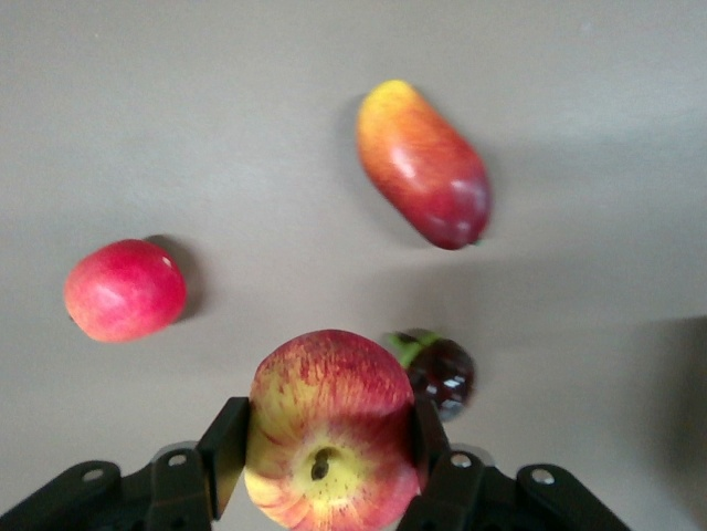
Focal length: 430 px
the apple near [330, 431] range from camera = 0.141 m
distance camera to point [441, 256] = 0.335 m
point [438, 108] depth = 0.310 m
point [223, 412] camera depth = 0.146 m
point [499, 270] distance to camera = 0.334 m
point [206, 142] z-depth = 0.327 m
